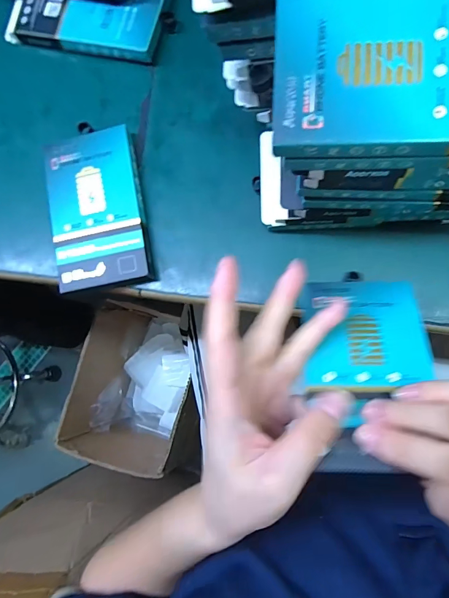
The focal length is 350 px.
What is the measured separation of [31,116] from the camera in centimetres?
35.5

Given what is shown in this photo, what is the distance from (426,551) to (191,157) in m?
0.332

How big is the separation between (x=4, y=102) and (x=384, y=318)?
391 mm

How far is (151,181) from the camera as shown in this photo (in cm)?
32.3

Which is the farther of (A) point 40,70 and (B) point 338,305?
(A) point 40,70

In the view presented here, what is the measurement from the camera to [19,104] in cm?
36.3

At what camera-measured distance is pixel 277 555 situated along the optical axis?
20.2 cm

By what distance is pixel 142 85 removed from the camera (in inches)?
13.27

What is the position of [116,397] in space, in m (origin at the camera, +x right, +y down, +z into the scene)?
(-0.239, 0.226, 0.817)

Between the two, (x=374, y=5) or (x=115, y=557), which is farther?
(x=115, y=557)

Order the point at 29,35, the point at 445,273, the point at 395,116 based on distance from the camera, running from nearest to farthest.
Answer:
the point at 395,116
the point at 445,273
the point at 29,35

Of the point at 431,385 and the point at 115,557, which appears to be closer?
the point at 431,385

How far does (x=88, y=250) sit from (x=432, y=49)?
0.265 m

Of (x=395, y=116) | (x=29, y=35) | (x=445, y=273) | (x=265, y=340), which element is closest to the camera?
(x=395, y=116)

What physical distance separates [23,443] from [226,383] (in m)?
1.066

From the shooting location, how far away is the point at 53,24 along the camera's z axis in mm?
349

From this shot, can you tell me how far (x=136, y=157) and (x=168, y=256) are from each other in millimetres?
91

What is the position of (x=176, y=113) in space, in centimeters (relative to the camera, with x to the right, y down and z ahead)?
(-4.0, -16.0, 32.9)

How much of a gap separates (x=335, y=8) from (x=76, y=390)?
702 millimetres

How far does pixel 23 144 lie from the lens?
350 mm

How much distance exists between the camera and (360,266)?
27.6 centimetres

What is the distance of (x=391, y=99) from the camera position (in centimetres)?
16.8

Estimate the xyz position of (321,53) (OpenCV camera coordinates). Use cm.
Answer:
(4.8, -11.9, 17.7)
